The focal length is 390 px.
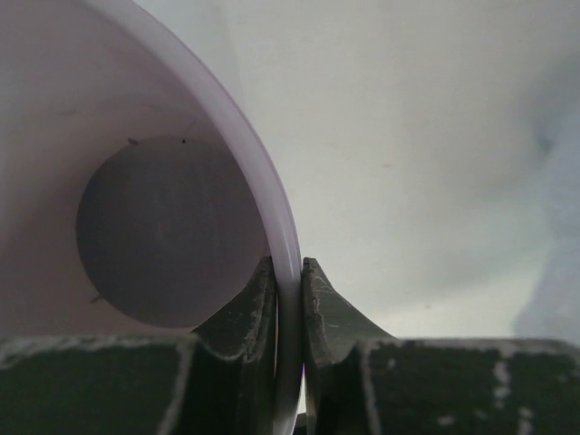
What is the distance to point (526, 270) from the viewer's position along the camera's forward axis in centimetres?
43.1

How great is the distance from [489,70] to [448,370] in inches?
18.07

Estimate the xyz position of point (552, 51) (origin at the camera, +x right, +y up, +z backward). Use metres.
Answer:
(0.283, 0.179, -0.413)

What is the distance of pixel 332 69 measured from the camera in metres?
0.396

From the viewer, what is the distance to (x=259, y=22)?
15.23 inches

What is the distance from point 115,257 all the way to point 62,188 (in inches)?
1.84

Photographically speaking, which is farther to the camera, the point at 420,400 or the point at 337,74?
the point at 337,74

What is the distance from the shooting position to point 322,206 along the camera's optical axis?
40.6cm

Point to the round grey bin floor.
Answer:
[162,236]

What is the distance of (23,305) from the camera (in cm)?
19.4

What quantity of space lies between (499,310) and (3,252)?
0.456m

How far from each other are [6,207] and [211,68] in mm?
250

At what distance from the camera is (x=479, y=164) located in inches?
16.39

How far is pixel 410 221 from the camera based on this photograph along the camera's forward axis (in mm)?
415

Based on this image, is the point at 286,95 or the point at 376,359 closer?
the point at 376,359

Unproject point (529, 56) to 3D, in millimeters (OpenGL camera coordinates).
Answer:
(257, 172, -411)

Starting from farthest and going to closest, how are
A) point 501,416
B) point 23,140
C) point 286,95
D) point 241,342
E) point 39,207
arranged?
point 286,95
point 39,207
point 23,140
point 241,342
point 501,416

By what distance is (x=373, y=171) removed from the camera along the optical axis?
1.338 feet
